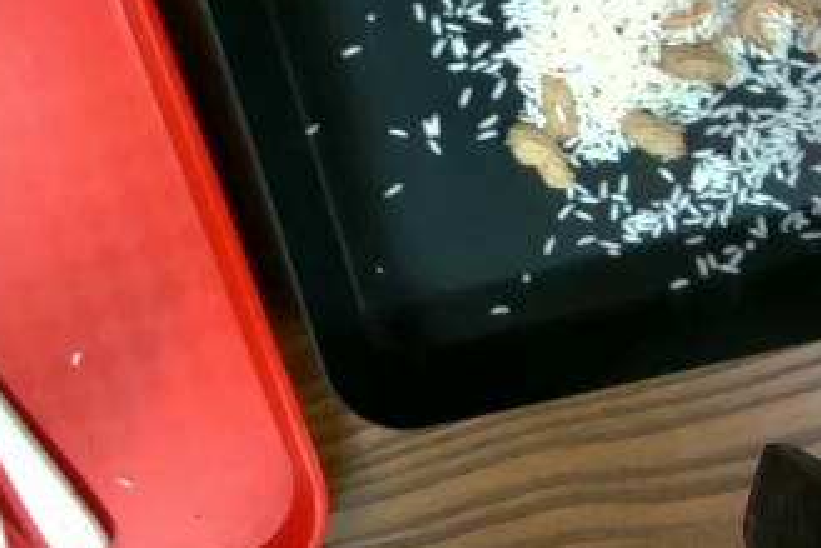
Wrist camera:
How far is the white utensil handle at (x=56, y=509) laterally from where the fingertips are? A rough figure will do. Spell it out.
Twelve centimetres left
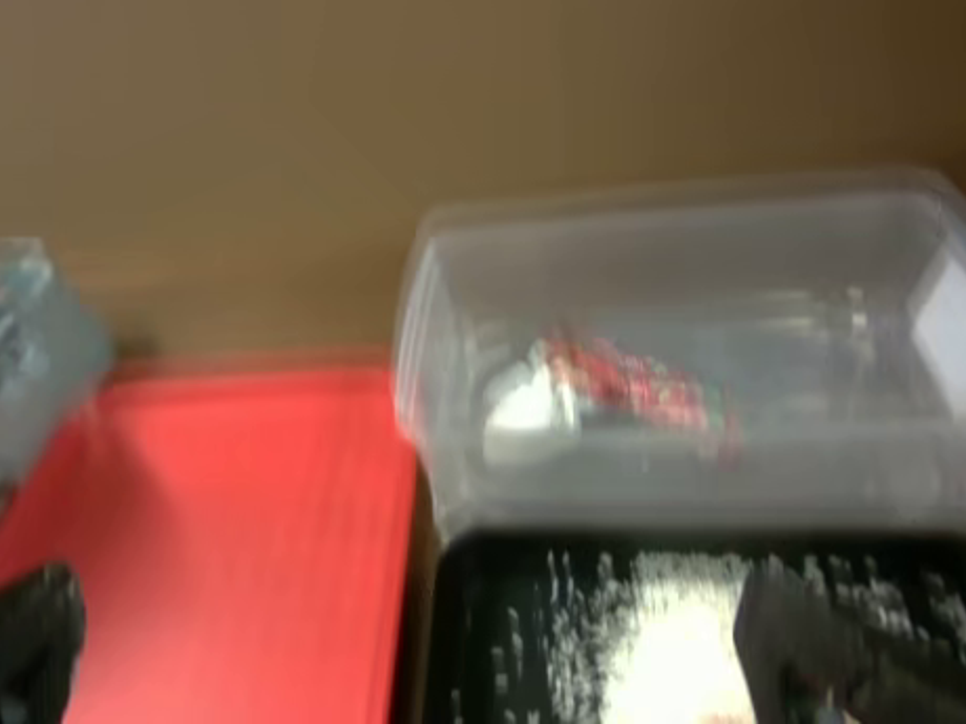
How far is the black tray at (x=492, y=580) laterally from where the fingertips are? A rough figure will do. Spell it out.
Five centimetres right
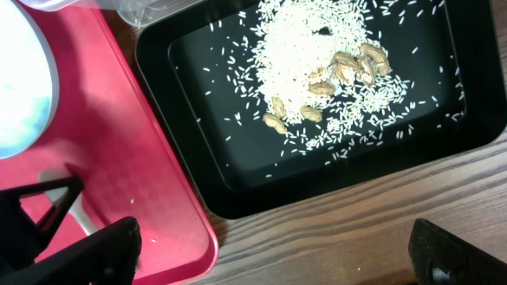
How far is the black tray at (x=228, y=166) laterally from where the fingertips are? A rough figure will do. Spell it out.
Five centimetres left
